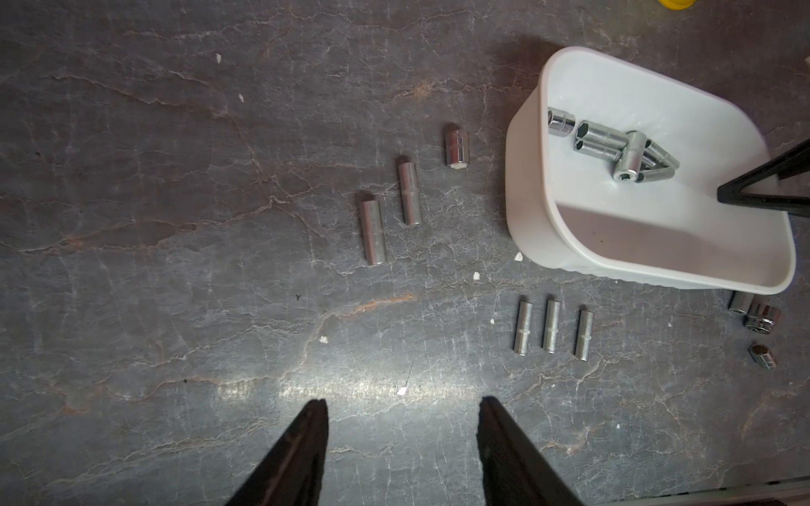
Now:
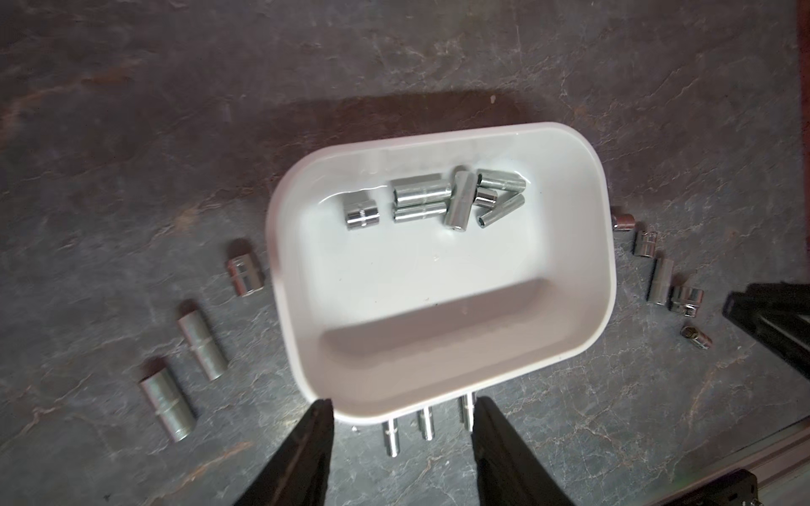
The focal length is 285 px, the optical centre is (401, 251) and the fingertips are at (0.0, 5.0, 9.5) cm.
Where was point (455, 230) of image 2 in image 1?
[625, 176]
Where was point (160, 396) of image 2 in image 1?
[375, 220]
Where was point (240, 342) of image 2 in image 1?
[431, 208]
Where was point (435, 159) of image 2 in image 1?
[619, 116]
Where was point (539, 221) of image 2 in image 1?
[680, 197]
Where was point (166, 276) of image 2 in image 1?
[395, 130]
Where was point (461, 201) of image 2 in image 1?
[638, 151]
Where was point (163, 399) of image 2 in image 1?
[375, 224]
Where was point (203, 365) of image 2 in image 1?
[409, 209]
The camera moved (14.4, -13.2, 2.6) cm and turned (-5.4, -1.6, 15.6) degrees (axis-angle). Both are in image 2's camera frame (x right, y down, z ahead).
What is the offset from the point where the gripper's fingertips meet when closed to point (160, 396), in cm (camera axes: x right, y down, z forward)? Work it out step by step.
In image 1: (375, 220)
Lens distortion: small
With the camera's turn undone = (375, 220) rotated by (5.4, 1.6, -15.6) degrees = (372, 200)
Shift in x = 372 - 160 = 212 px
Pixels from centre = 372 - 401 = -29 px
Depth = (focal length * move right - pixels from centre * move ahead) / shift = (285 * 14.4 - (-29) * 2.6) / 212 = (4104 - (-75.4)) / 212 = 4179.4 / 212 = 19.7 cm
Right of the camera ≈ -16.8 cm
Down from the camera ≈ 9.4 cm
From the fingertips = (right, down, depth) - fingertips = (-16.8, 9.4, 19.7) - (0.0, 5.0, 9.5) = (-16.8, 4.4, 10.2) cm
Between the fingers? no
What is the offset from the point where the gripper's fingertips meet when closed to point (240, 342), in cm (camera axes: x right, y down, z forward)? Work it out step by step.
In image 1: (431, 208)
Lens distortion: small
With the camera's turn undone = (431, 208) rotated by (5.4, 1.6, -15.6) degrees = (423, 172)
Shift in x = 423 - 240 = 183 px
Pixels from centre = 423 - 401 = 22 px
Depth = (focal length * move right - pixels from centre * move ahead) / shift = (285 * 14.4 - 22 * 2.6) / 183 = (4104 - 57.2) / 183 = 4046.8 / 183 = 22.1 cm
Right of the camera ≈ -12.6 cm
Down from the camera ≈ 6.7 cm
From the fingertips = (right, down, depth) - fingertips = (-12.6, 6.7, 22.1) - (0.0, 5.0, 9.5) = (-12.6, 1.7, 12.6) cm
Between the fingers? no
